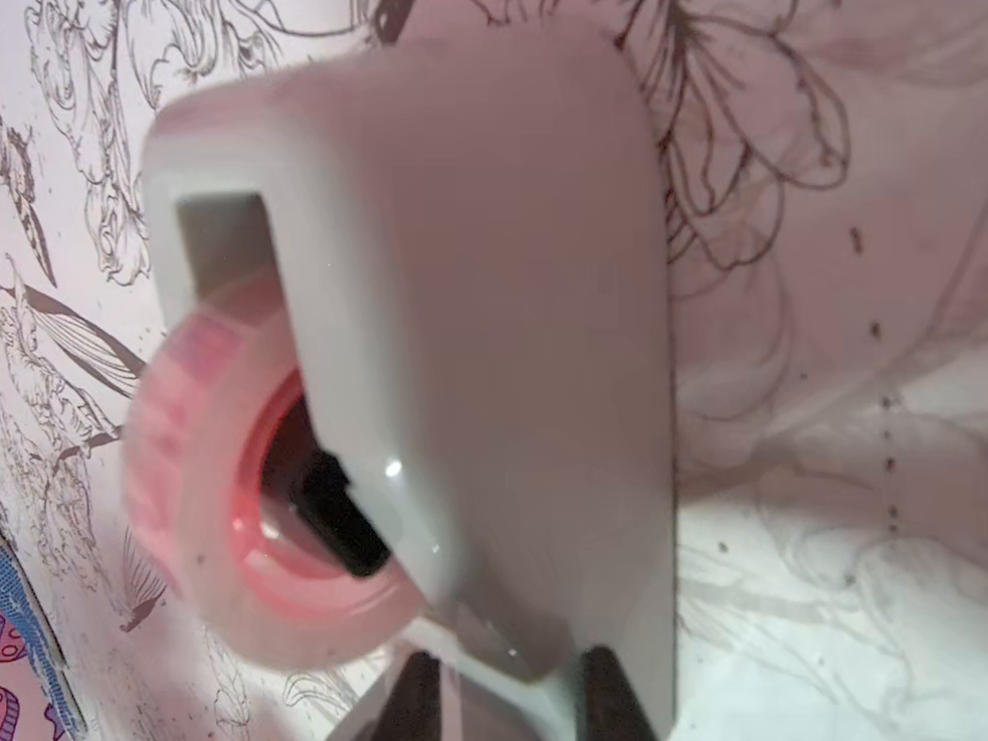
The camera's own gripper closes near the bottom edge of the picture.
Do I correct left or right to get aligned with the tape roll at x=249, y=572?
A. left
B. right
A
